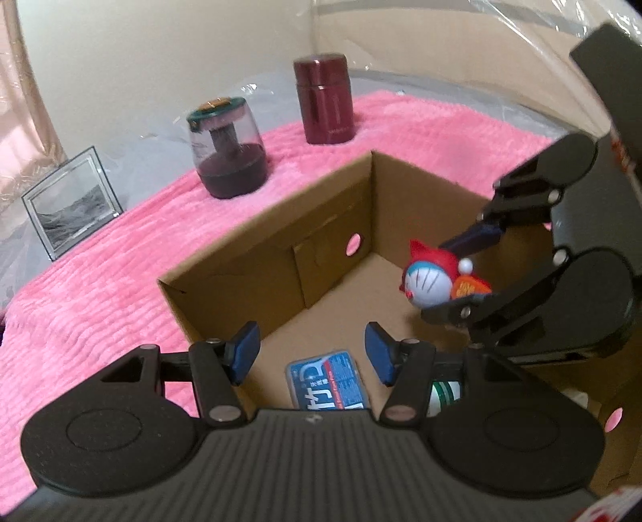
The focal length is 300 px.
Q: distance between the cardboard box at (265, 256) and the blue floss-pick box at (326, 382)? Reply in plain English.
Between the cardboard box at (265, 256) and the blue floss-pick box at (326, 382), the distance is 10.7 cm.

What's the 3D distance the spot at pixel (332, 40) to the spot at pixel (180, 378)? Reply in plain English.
Measured in 3D, the distance from the spot at pixel (332, 40) to the spot at pixel (180, 378) is 149.5 cm.

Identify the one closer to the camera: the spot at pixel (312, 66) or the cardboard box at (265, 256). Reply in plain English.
Of the spot at pixel (312, 66) and the cardboard box at (265, 256), the camera is closer to the cardboard box at (265, 256).

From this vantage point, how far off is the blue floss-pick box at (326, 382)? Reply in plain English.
The blue floss-pick box at (326, 382) lies at roughly 21.3 cm from the camera.

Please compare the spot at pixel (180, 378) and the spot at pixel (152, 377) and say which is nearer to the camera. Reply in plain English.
Out of the spot at pixel (180, 378) and the spot at pixel (152, 377), closest to the camera is the spot at pixel (152, 377).

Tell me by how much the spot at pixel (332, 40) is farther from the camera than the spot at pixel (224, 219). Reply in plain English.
The additional distance from the camera to the spot at pixel (332, 40), beyond the spot at pixel (224, 219), is 70.2 cm.

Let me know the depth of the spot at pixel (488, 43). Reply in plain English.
The spot at pixel (488, 43) is at a depth of 65.5 cm.

